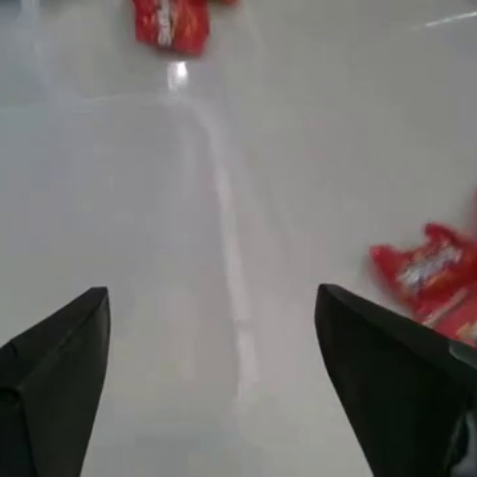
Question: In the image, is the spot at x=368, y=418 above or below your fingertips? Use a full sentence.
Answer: In the image, the spot at x=368, y=418 is below the fingertips.

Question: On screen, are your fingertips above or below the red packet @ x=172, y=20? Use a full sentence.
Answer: In the camera image, the fingertips are below the red packet @ x=172, y=20.

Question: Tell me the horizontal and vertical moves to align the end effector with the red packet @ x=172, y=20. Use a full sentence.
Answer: To line the gripper up with the red packet @ x=172, y=20, it should move 14 mm to the left and 113 mm up.

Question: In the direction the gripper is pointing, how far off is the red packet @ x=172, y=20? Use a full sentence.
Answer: Ignoring sideways offset, the red packet @ x=172, y=20 is ahead of the fingertips along the gripper's axis by 422 mm.

